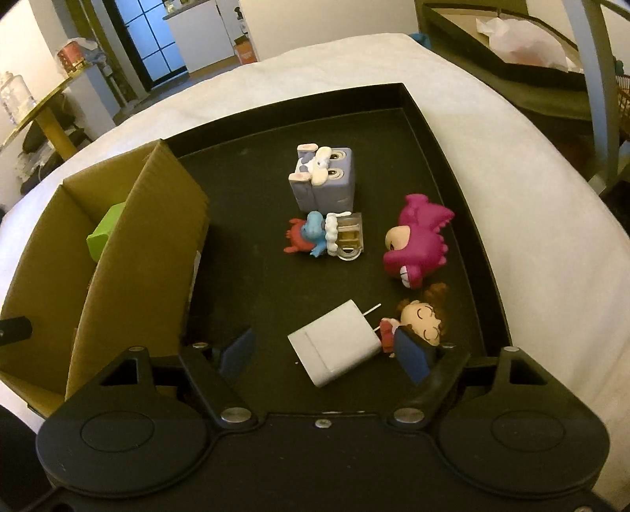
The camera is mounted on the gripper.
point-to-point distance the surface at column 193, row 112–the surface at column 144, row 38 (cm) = 320
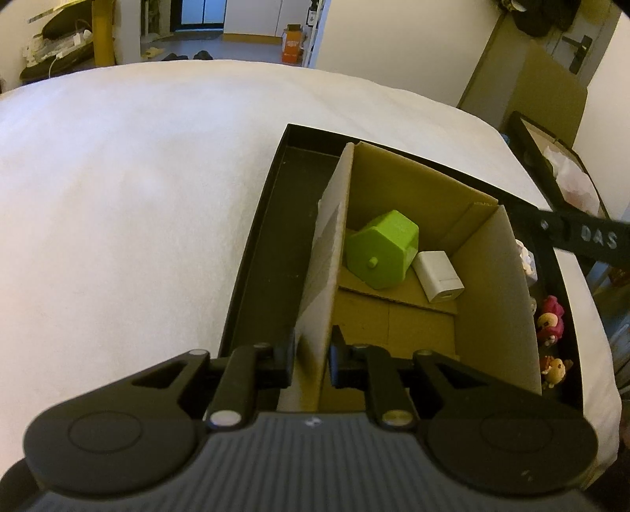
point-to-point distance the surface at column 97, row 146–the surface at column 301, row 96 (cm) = 36
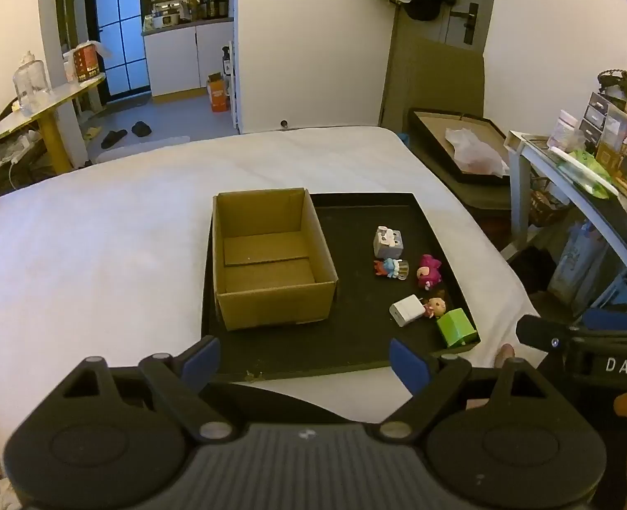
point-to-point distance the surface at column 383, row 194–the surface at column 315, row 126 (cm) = 148
